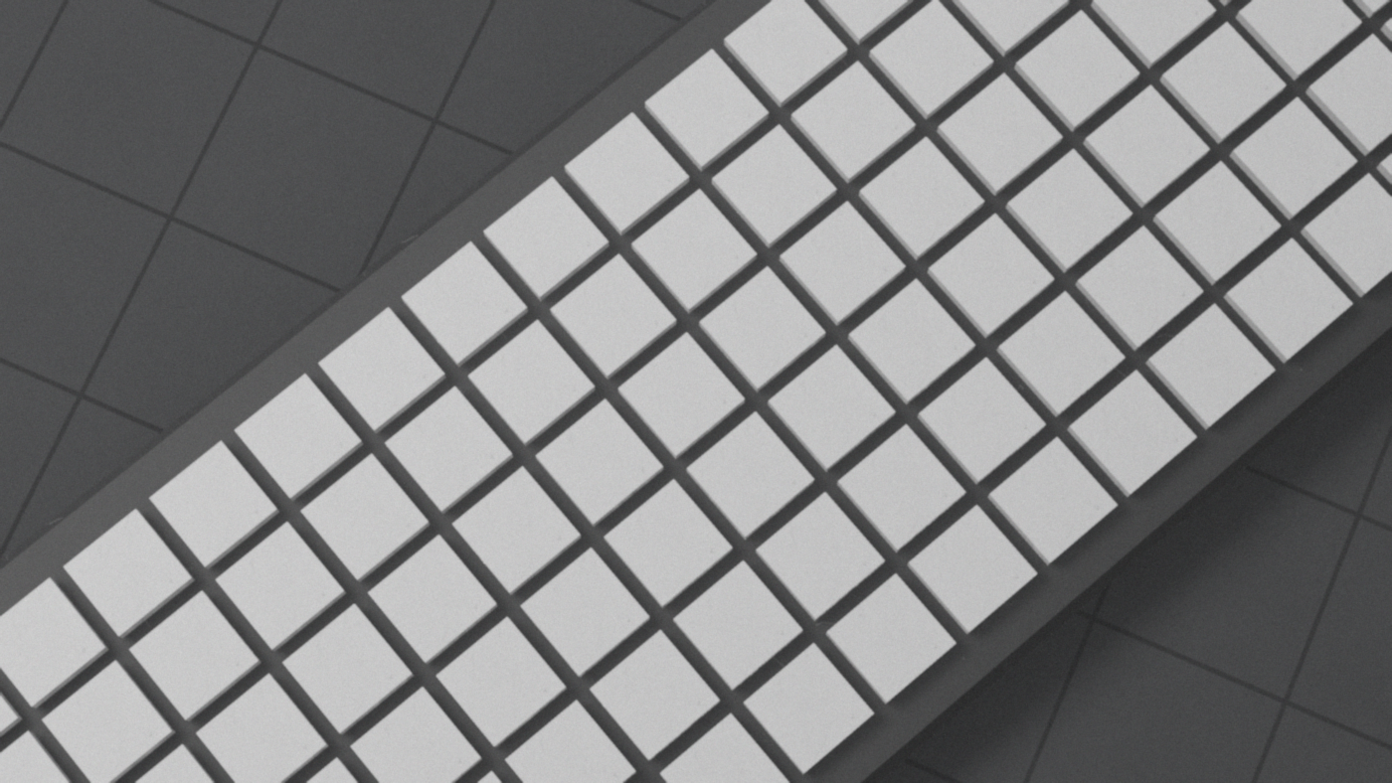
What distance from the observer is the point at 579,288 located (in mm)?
467

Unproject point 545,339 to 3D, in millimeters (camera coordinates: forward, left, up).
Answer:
(465, 27, 9)

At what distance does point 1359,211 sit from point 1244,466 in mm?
51

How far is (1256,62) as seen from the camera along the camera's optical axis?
47.7 centimetres

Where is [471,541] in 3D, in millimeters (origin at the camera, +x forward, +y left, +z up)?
(457, 39, -26)

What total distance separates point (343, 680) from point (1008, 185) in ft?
0.490

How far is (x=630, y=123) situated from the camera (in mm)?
474

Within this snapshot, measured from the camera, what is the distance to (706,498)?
462mm

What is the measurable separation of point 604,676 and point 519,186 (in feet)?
0.298

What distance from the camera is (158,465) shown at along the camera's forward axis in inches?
18.21

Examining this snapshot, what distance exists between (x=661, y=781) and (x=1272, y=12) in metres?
0.180

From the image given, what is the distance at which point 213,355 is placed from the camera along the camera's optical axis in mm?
481

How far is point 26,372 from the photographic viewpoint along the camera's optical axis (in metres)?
0.481

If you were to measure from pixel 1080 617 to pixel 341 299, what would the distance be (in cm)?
14.6

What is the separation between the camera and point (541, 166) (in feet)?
1.558

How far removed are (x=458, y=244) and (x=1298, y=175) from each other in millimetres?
153

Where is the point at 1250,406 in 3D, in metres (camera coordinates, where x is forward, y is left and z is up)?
(0.466, -0.099, -0.003)

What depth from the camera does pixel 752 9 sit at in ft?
1.580
